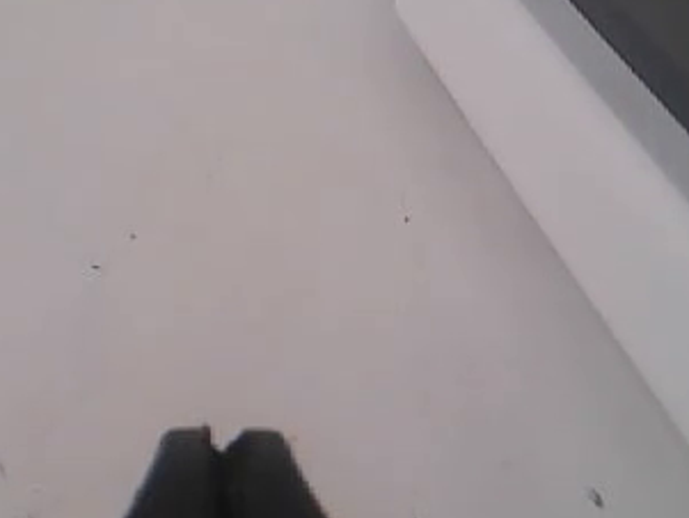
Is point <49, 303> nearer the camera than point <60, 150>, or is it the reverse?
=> point <49, 303>
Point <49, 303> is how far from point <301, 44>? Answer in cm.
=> 14.1
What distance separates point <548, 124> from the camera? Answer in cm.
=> 28.5
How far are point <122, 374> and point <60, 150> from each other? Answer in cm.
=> 10.1
